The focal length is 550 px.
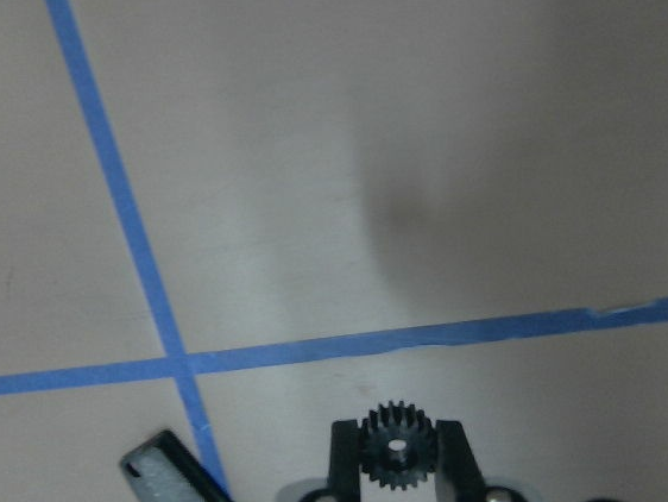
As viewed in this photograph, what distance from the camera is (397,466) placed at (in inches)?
5.34

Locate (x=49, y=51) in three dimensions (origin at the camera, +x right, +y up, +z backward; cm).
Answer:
(-10.9, 7.6, -21.6)

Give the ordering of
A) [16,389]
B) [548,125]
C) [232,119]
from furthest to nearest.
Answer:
1. [16,389]
2. [232,119]
3. [548,125]

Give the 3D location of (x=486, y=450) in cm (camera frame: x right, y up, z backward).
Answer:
(6.2, -8.1, -22.2)

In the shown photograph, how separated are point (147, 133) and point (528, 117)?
142 millimetres

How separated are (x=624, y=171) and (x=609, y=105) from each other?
0.02 m

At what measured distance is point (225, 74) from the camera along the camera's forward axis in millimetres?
205

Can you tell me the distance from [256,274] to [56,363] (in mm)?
106

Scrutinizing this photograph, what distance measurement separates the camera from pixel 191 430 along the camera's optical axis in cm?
24.6

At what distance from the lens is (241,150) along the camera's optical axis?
21.1 cm

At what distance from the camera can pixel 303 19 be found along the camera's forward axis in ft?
0.64

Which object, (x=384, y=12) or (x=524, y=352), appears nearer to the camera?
(x=384, y=12)

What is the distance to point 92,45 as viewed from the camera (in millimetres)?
212

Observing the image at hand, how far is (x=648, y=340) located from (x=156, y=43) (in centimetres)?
21.3

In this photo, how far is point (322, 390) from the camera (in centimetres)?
23.0

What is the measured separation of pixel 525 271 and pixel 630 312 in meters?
0.04

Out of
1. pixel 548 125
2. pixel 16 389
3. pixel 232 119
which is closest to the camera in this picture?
pixel 548 125

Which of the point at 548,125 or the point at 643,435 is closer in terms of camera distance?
the point at 548,125

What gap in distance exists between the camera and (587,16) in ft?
0.58

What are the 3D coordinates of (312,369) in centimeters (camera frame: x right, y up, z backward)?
(-0.9, -4.9, -22.8)

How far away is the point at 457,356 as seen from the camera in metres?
0.21

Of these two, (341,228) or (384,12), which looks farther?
(341,228)

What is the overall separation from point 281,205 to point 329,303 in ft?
0.14
